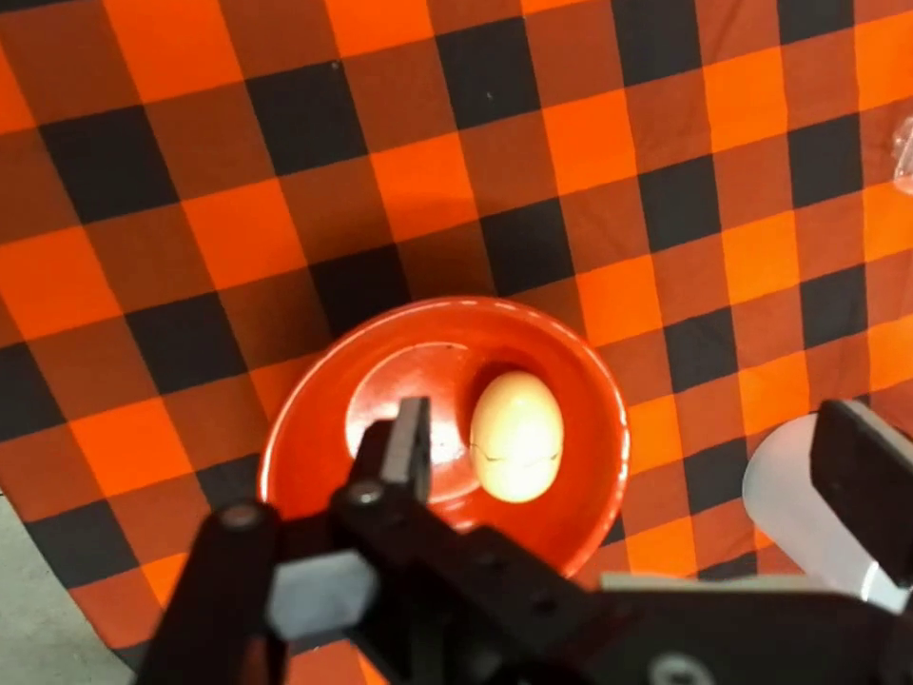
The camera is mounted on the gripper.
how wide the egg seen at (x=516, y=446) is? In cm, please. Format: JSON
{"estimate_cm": 4.4}
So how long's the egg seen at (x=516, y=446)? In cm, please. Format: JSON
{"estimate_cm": 6.2}
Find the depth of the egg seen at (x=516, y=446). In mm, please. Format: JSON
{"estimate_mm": 319}
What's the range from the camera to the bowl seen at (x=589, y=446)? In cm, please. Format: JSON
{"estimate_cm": 33.6}
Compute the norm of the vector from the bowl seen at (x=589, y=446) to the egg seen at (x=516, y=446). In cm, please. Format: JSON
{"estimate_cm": 4.0}
